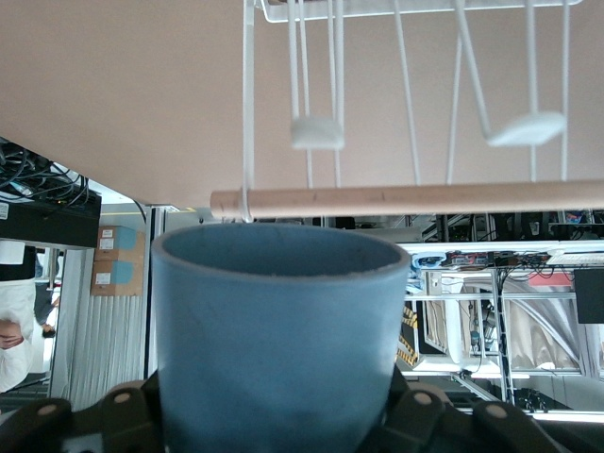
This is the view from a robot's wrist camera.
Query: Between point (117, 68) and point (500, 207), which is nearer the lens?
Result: Point (500, 207)
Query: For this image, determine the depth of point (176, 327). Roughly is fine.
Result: 3 inches
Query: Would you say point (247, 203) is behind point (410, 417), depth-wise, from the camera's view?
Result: Yes
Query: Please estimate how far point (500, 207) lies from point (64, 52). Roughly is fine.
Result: 15 inches
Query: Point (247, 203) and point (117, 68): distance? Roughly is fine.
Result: 11 inches
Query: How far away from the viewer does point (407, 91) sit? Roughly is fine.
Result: 15 inches
